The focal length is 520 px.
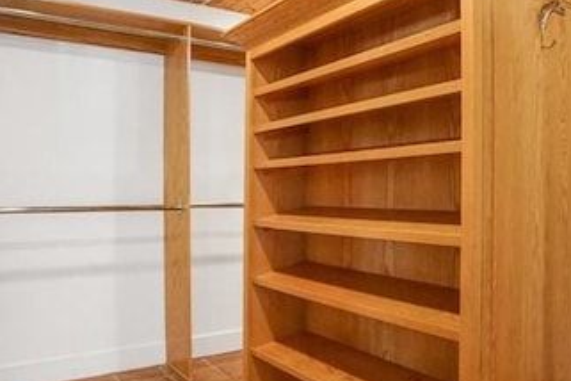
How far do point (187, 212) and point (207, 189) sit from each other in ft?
2.02

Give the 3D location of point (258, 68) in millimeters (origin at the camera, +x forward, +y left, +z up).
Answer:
(2320, 115, 535)

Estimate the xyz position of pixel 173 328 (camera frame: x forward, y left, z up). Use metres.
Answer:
(3.21, 0.70, -0.87)

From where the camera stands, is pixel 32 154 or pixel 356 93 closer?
pixel 356 93

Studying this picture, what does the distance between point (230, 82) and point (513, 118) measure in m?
2.58

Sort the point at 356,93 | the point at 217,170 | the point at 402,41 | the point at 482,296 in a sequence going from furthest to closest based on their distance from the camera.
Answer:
the point at 217,170 → the point at 356,93 → the point at 402,41 → the point at 482,296

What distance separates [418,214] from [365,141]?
0.41 m

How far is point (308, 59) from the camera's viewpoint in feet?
7.73

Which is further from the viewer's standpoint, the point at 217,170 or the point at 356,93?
the point at 217,170

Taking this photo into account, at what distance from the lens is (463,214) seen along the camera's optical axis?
1.32 meters

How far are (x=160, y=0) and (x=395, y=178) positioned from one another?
235 cm

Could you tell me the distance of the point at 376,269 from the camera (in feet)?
6.71

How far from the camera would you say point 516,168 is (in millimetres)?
1403

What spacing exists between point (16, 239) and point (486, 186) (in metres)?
2.61

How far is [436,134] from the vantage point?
1.77 m

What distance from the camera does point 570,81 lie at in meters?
1.56

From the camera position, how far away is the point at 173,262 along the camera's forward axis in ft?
10.4

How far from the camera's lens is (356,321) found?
6.95ft

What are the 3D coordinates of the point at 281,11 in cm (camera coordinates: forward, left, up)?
(204, 1, 69)

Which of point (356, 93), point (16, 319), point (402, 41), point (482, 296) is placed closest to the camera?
point (482, 296)

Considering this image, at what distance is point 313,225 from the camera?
75.1 inches

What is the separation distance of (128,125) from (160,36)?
0.60m
